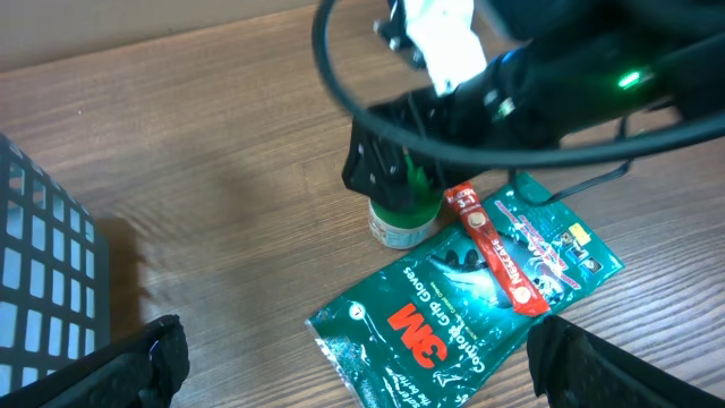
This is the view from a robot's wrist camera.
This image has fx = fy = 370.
With 43 cm more along my pointing direction, would I still be short of the green pouch? Return a boolean.
false
The green pouch, relative to the gripper: left side or right side?
right
